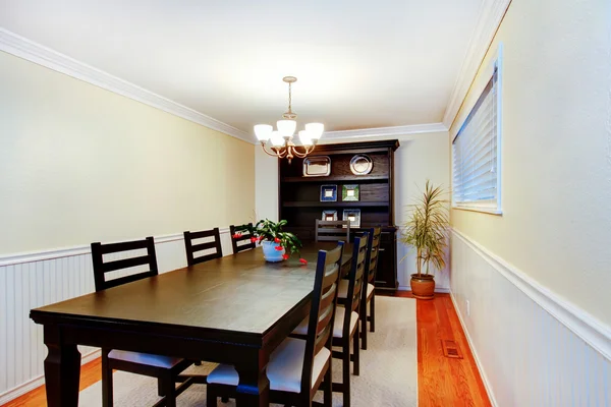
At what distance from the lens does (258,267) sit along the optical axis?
2.38 meters

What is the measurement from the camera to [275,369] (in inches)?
60.6

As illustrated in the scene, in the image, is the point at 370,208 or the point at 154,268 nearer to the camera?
the point at 154,268

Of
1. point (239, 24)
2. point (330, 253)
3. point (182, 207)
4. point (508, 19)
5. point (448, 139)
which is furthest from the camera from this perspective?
point (448, 139)

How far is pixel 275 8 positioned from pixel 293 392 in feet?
6.53

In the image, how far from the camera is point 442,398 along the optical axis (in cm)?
216

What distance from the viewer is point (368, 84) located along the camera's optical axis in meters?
3.19

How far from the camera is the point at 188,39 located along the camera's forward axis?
232 centimetres

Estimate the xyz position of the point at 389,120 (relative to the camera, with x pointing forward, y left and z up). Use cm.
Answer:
(455, -111, 110)

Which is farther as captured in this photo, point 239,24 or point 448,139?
point 448,139

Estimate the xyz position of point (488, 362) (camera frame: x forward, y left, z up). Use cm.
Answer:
(221, -117, -102)

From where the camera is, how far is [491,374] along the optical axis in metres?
2.11

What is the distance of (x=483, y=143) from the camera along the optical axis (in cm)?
251

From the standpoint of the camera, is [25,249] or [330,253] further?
[25,249]

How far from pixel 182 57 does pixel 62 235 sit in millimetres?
1644

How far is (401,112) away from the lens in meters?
4.14

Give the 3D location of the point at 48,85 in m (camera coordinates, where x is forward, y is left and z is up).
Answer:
(2.55, 1.91, 0.87)

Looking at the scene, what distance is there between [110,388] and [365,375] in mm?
1597

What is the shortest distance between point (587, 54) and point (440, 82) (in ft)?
7.73

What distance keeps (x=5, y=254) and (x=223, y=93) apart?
2177mm

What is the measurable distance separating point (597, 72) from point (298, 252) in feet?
7.76

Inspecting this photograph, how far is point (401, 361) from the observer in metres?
2.65

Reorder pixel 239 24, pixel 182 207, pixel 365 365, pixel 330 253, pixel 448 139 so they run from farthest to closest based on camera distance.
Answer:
pixel 448 139 → pixel 182 207 → pixel 365 365 → pixel 239 24 → pixel 330 253
